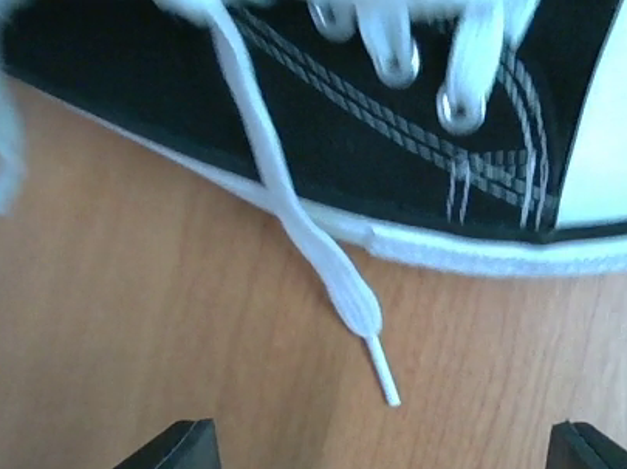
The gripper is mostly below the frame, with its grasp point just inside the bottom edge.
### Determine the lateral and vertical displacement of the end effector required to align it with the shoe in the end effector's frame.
Right: 0.9in, then up: 2.0in

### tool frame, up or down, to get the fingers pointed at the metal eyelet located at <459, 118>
Up

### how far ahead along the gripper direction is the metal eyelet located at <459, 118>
1.8in

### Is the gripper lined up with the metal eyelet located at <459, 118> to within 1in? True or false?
False

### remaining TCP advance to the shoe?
1.9in

